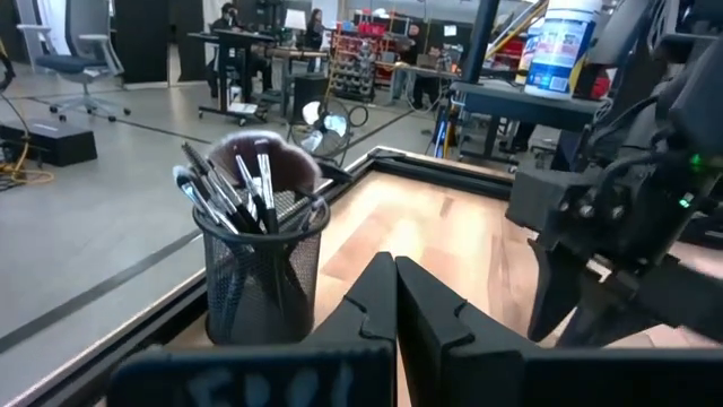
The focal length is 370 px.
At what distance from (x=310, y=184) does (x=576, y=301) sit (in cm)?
22.1

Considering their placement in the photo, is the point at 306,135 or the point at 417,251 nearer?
the point at 417,251

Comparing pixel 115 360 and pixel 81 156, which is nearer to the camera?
pixel 115 360

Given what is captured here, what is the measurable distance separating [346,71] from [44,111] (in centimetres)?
317.3

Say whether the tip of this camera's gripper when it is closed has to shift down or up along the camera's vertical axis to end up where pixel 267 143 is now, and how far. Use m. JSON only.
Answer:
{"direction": "up", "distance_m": 0.067}

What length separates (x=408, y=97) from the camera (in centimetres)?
519.4

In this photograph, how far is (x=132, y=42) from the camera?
372.3 centimetres

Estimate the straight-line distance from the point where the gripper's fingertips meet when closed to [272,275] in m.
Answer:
0.14

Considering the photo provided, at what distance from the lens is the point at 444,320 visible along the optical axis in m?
0.07

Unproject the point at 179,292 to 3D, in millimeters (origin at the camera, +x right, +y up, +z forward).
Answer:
(-143, -66, 280)

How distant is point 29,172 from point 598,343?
10.260ft

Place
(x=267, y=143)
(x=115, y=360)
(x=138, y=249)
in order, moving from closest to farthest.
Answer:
(x=115, y=360) < (x=267, y=143) < (x=138, y=249)

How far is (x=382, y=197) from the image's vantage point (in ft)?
1.81

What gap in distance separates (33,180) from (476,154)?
3.40 metres

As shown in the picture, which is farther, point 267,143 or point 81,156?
point 81,156

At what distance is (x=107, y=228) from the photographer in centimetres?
187.1

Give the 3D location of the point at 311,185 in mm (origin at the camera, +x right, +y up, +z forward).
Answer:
(-42, 16, 289)

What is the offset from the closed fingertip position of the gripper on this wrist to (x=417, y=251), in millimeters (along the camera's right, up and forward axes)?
(50, -32, 309)

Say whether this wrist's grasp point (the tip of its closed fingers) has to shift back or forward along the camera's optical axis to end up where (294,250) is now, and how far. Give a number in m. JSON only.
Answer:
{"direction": "forward", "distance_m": 0.123}

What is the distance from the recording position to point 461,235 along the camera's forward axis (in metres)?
0.47

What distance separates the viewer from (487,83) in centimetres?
98.1

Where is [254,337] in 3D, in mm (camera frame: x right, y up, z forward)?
(-75, -89, 250)

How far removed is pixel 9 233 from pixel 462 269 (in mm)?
2236

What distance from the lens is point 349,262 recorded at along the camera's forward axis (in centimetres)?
37.8

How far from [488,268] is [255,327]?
0.866 feet

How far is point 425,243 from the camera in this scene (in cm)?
43.9

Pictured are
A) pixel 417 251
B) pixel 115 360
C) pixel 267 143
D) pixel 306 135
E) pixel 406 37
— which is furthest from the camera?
pixel 406 37
